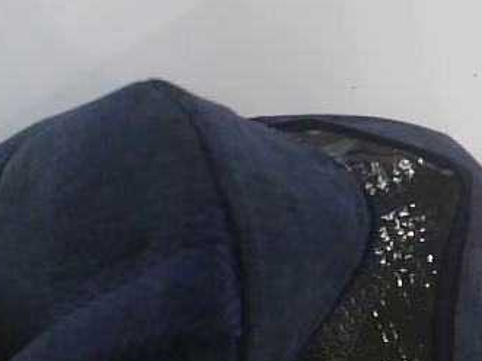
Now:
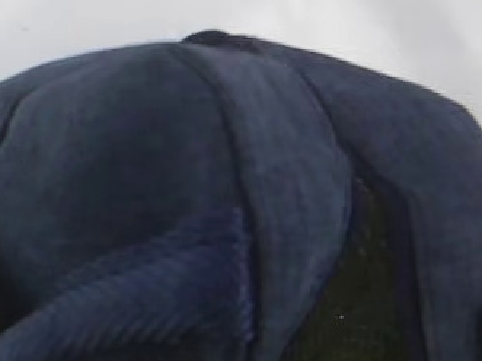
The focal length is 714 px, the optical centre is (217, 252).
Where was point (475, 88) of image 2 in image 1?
out of view
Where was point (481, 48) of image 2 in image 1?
out of view
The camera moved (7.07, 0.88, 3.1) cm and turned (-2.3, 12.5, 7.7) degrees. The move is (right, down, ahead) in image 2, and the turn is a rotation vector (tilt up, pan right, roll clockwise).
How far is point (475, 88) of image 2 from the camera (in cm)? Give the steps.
Same point in image 1: out of view, so can't triangulate
Depth ≈ 53.5 cm
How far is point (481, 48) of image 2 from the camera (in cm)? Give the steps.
Same point in image 1: out of view, so can't triangulate
Depth ≈ 54.9 cm
